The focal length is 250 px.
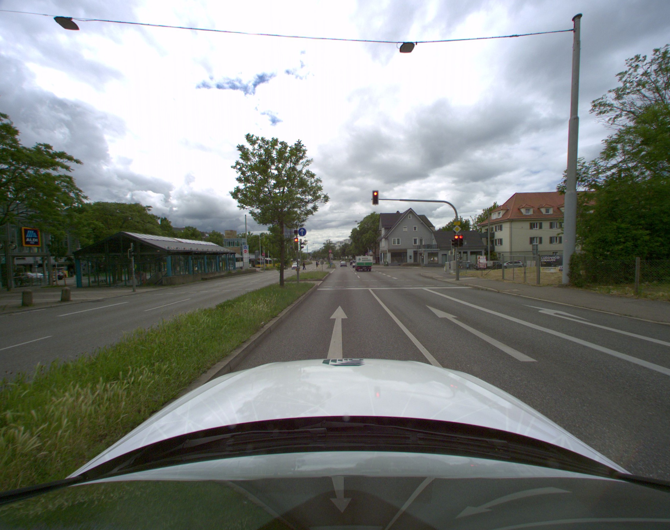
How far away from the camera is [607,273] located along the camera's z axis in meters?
10.7

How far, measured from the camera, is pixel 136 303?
11588 mm

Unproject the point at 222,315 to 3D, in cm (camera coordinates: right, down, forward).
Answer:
(-280, 123, 600)

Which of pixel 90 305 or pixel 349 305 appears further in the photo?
pixel 90 305

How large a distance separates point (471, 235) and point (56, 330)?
186 feet

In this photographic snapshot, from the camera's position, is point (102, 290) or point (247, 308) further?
point (102, 290)

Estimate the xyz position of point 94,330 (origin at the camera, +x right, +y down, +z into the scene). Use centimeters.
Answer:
(-643, 174, 659)

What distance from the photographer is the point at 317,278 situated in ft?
64.9

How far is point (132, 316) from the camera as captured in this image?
27.3ft

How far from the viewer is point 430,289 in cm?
1322

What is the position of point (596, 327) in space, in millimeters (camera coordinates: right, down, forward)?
(5693, 1402, 5564)

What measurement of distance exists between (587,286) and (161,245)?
2831cm

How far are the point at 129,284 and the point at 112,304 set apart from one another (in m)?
12.0

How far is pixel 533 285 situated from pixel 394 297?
24.6 feet

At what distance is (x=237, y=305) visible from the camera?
7.00m

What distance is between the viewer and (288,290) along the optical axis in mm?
10740

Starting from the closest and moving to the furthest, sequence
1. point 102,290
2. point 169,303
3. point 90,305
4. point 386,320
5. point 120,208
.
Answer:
1. point 386,320
2. point 169,303
3. point 90,305
4. point 102,290
5. point 120,208

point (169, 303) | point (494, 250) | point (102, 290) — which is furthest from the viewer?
point (494, 250)

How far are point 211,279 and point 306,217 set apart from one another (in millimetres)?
18768

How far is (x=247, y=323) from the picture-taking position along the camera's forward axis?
541 cm

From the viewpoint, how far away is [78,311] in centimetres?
1018

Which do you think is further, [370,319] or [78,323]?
[78,323]

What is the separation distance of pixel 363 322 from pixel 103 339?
598 centimetres
